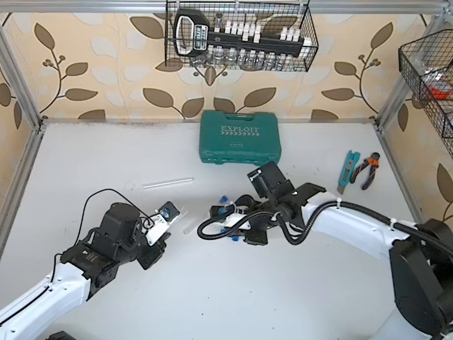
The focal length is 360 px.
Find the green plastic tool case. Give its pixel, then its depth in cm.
(260, 144), 111.0 cm
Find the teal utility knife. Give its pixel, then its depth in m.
(352, 158), 1.117 m
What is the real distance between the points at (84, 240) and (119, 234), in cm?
6.9
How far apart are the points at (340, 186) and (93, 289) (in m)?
0.778
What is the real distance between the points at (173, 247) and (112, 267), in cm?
39.6
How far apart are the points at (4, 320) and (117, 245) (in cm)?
21.2
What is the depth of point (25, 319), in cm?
48.3
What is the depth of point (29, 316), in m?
0.489
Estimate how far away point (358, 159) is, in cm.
112.2
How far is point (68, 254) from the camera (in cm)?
60.3
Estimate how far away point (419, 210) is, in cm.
106.6
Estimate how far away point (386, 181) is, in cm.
107.9
